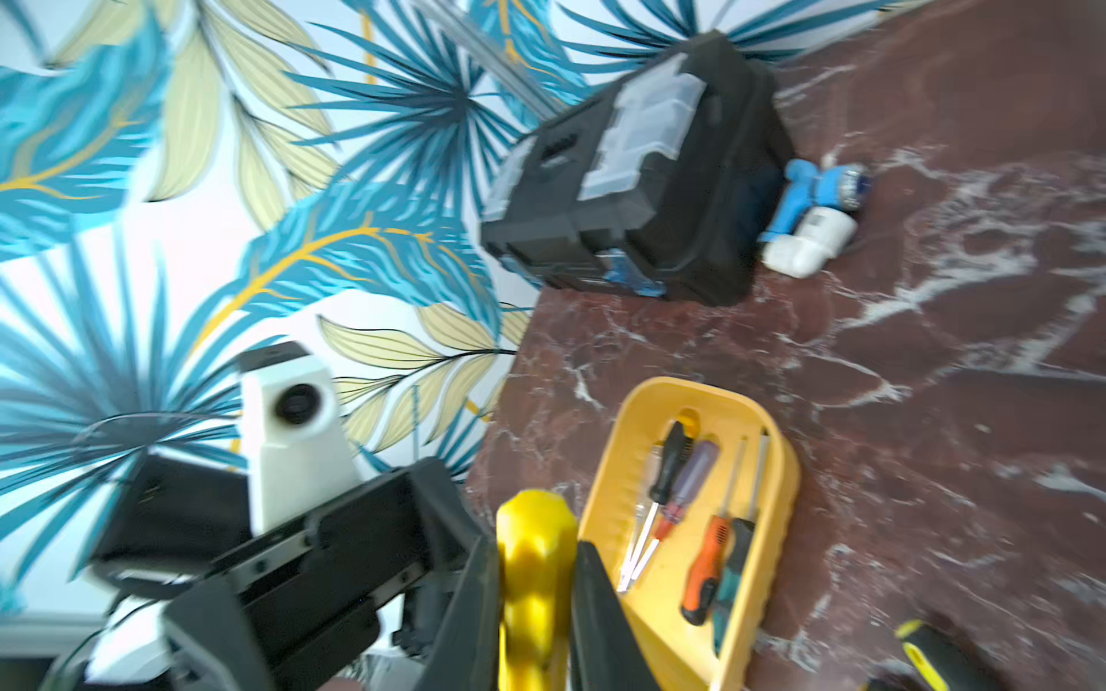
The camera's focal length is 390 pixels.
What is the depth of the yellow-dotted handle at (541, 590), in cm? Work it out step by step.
True size ≈ 1.4 cm
Edge pixels: (502, 590), (571, 590)
Size in pixels = 571 - 502 = 69 px
Distance from the camera = focal length · true size / size in pixels = 390 · 1.4 / 69 = 7.9 cm
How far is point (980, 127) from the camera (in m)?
0.311
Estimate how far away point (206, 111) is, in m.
0.533
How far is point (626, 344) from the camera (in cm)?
53.6
